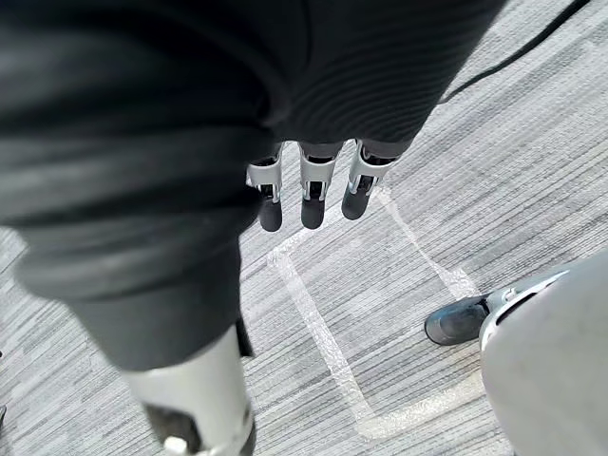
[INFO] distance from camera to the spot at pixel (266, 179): 14 centimetres
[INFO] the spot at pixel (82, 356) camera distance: 82 centimetres
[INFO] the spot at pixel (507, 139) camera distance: 52 centimetres
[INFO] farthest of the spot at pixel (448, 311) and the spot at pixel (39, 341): the spot at pixel (39, 341)
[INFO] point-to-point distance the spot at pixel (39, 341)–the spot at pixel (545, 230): 137 centimetres
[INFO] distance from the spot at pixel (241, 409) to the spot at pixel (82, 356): 99 centimetres
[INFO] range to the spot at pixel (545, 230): 47 centimetres
